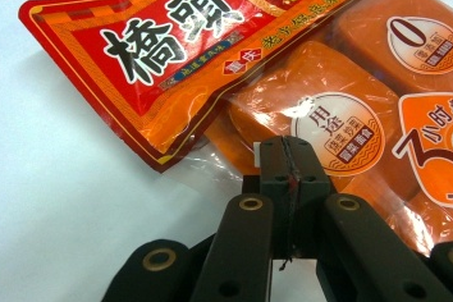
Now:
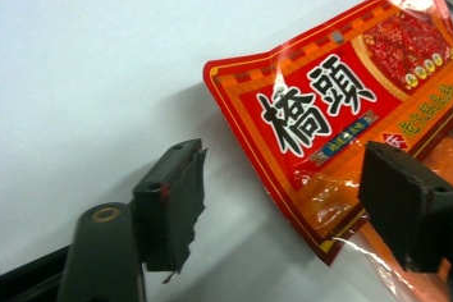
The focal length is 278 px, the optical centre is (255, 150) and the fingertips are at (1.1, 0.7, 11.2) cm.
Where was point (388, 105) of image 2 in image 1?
[257, 23]
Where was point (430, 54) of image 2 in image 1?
out of view
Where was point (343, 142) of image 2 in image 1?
[197, 66]
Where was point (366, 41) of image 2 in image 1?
out of view
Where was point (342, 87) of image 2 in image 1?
[204, 12]
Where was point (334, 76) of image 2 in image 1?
[197, 2]
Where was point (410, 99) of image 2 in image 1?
[286, 13]
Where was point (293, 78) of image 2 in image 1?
[149, 11]
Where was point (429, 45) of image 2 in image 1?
out of view
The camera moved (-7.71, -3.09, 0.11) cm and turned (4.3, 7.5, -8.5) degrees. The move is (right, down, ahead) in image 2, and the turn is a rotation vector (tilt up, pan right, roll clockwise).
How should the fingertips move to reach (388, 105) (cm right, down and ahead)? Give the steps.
Same point in image 1: (257, 23)
Lens distortion: small
Without the rotation = (257, 23) rotated by (-4.3, -7.5, 8.5) degrees = (238, 46)
Parallax in x = 238 - 388 = -150 px
Pixels from centre = 238 - 255 = -17 px
Depth = (focal length * move right - pixels from centre * move ahead) / parallax = (278 * (-7.71) - (-17) * 0.11) / (-150) = (-2143.38 - (-1.87)) / (-150) = -2141.51 / (-150) = 14.3 cm
Right of the camera = (x - centre x) * depth / focal length = (388 - 255) * 14.3 / 278 = 6.8 cm
Down from the camera = (y - centre y) * depth / focal length = (105 - 150) * 14.3 / 278 = -2.3 cm
From the fingertips = (right, down, depth) - fingertips = (6.8, -2.3, 14.3) - (1.1, 0.7, 11.2) = (5.7, -3.0, 3.1) cm
Between the fingers? no
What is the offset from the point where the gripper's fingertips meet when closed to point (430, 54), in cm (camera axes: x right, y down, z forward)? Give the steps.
Same point in image 1: out of view, so can't triangulate
Depth by eye ~ 16.9 cm
Right of the camera = (x - centre x) * depth / focal length = (430 - 255) * 16.9 / 278 = 10.6 cm
Down from the camera = (y - centre y) * depth / focal length = (54 - 150) * 16.9 / 278 = -5.8 cm
From the fingertips = (right, down, depth) - fingertips = (10.6, -5.8, 16.9) - (1.1, 0.7, 11.2) = (9.5, -6.5, 5.7) cm
Between the fingers? no
